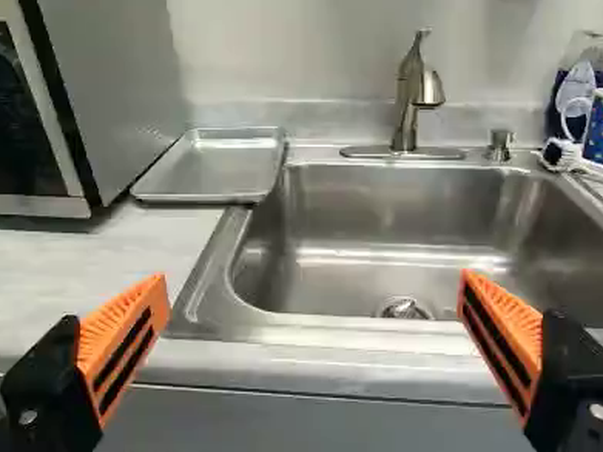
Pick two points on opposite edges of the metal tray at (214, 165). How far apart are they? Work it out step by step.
True size ~ 23.6 cm
Edge pixels: (156, 165), (281, 165)
Size in the image = 281 - 156 = 125 px
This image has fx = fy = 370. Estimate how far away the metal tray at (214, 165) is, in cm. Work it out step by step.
Depth = focal length * true size / size in the image = 370 * 23.6 / 125 = 69.9 cm
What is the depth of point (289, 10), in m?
0.77
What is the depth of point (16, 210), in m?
0.52
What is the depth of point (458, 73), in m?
0.80
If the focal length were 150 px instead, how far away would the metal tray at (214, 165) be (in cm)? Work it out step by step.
Depth = focal length * true size / size in the image = 150 * 23.6 / 125 = 28.3 cm
